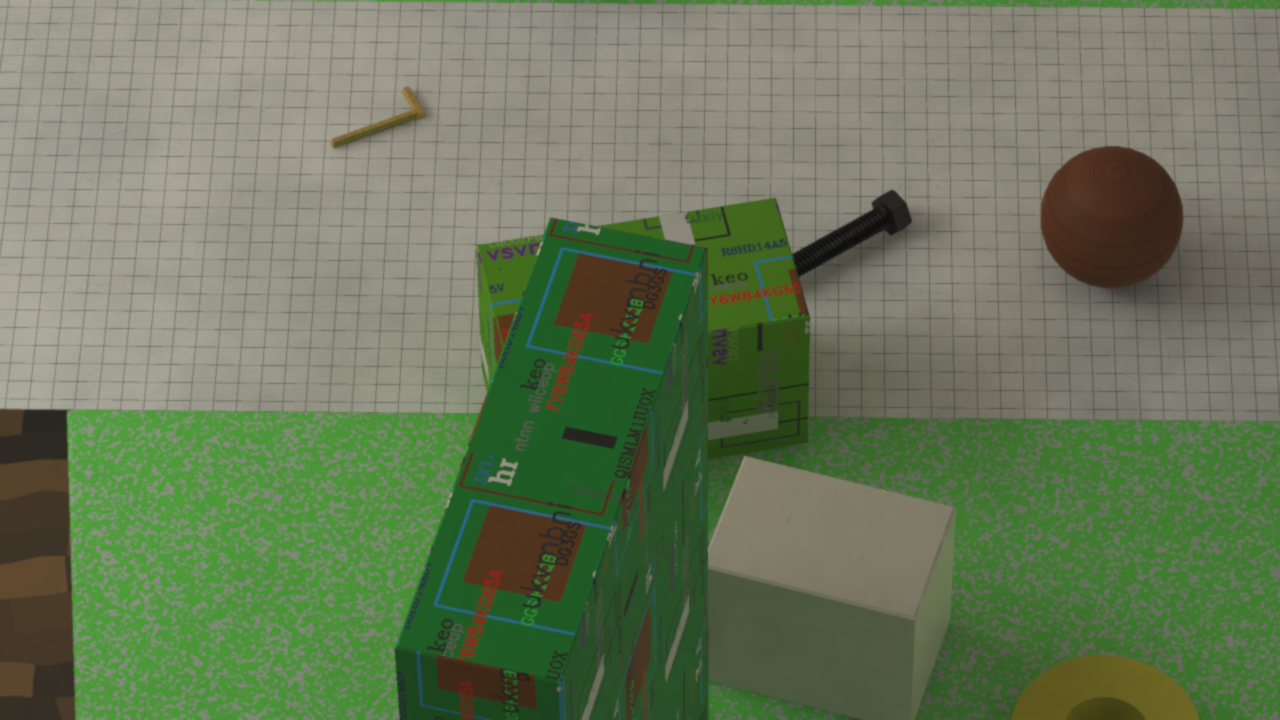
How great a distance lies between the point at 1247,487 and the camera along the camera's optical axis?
2218mm

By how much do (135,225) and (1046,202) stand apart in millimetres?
368

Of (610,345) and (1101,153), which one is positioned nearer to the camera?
(610,345)

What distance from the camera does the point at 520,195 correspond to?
231.6cm

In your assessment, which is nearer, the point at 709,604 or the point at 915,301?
the point at 709,604

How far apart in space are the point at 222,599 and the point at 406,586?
71 mm

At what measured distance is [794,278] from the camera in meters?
2.19

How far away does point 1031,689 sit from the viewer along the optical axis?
2135mm

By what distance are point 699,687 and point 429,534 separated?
0.16 metres

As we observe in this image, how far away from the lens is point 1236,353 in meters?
2.26

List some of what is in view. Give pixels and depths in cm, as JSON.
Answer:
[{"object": "bolt", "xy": [855, 232], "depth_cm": 228.7}, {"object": "ball", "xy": [1111, 217], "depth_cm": 224.0}]

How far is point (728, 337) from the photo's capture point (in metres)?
2.17

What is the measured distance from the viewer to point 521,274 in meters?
2.19

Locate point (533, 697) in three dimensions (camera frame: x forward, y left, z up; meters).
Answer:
(1.819, 0.034, -0.108)

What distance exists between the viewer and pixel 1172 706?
2.13 m

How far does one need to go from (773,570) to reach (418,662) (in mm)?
309

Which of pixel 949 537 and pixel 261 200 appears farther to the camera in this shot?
pixel 261 200

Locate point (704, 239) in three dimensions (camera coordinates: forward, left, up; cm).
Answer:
(219.8, -2.5, 4.6)
